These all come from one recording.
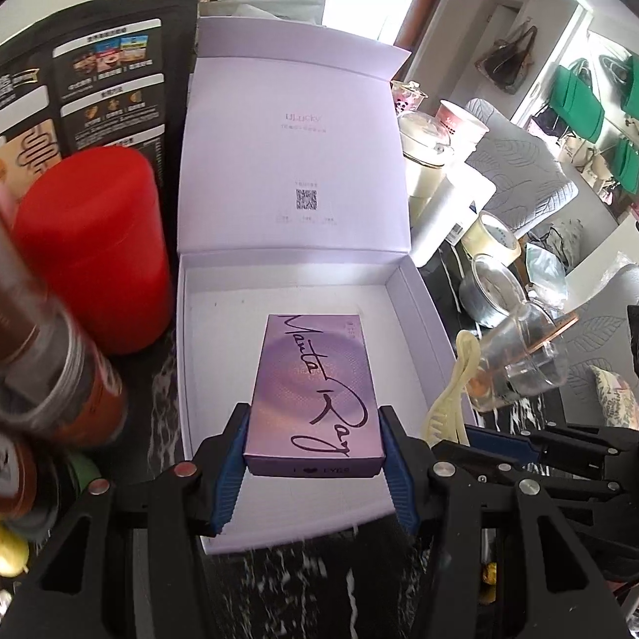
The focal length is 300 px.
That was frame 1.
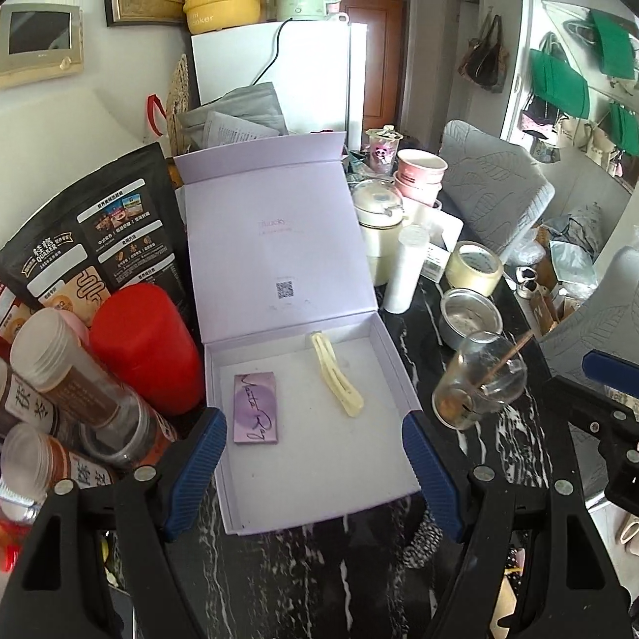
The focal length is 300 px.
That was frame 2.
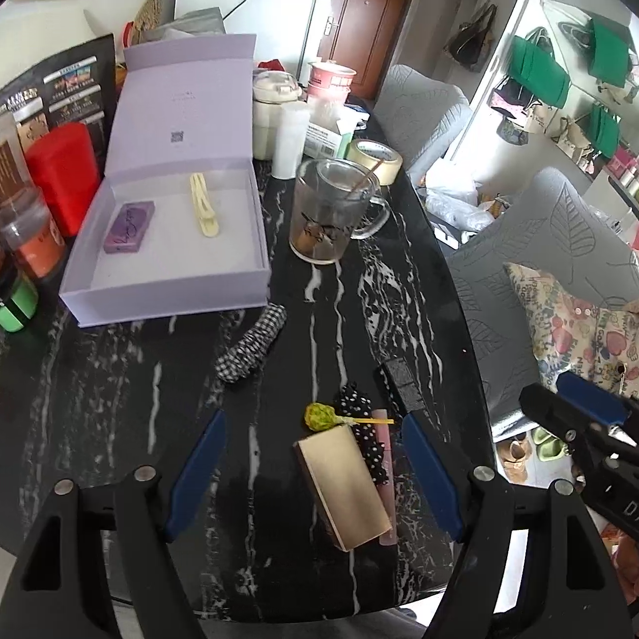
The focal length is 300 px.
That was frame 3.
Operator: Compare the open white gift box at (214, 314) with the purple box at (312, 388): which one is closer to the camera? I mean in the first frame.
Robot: the purple box
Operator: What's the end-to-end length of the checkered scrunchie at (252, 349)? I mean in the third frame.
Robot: ~9.4 centimetres
